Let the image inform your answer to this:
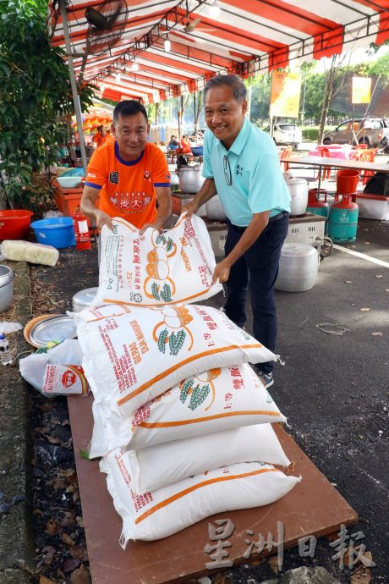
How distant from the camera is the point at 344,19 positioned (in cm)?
704

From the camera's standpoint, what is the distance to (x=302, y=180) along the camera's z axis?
457 centimetres

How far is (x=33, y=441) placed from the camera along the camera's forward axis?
2.19 m

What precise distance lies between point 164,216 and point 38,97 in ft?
14.8

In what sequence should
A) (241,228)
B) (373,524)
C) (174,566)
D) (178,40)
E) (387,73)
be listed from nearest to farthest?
1. (174,566)
2. (373,524)
3. (241,228)
4. (178,40)
5. (387,73)

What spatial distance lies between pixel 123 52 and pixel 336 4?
7797mm

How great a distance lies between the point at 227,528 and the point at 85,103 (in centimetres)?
698

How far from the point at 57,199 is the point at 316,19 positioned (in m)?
5.89

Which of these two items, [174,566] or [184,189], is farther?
[184,189]

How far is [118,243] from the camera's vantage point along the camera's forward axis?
214cm

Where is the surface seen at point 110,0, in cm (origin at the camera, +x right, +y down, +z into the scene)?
(-96, -332, 441)

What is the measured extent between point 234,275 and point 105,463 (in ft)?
4.63

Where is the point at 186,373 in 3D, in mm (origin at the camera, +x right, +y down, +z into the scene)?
(-32, 323, 1531)

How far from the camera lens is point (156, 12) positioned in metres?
8.51

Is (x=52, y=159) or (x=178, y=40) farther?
(x=178, y=40)

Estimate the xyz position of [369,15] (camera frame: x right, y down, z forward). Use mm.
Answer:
(3009, -4735, 6629)

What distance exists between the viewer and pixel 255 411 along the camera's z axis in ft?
5.21

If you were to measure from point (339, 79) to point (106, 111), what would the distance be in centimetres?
2499

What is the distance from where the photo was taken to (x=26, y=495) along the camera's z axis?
1.75 m

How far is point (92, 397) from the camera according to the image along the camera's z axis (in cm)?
233

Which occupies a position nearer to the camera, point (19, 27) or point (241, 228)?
point (241, 228)

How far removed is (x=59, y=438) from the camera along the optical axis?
2250 millimetres

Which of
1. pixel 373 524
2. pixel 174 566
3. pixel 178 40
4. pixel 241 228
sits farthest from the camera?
pixel 178 40
